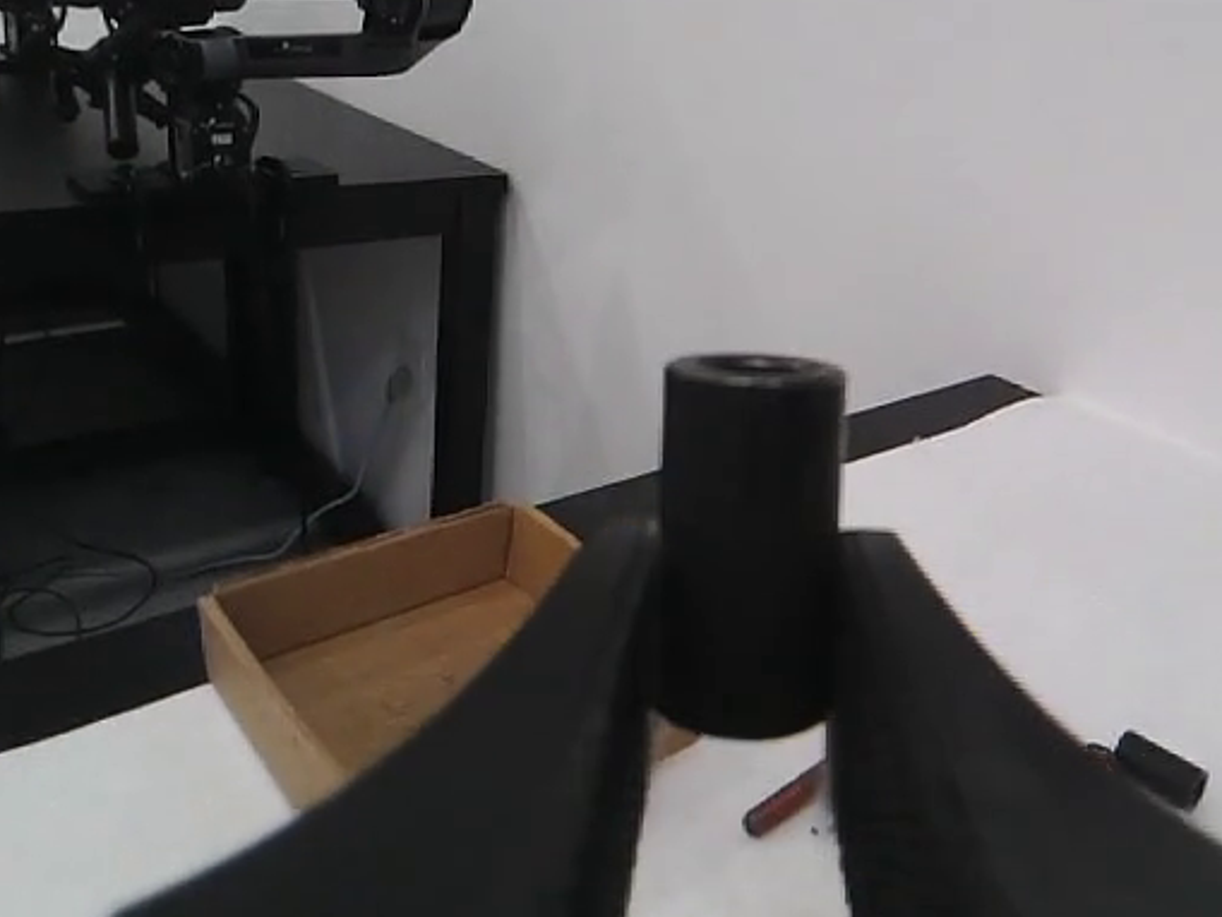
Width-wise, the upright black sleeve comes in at 17 millimeters.
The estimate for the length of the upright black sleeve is 35 millimeters.
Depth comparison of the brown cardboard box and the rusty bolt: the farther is the brown cardboard box.
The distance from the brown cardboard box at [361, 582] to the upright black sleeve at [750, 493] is 479 millimeters.
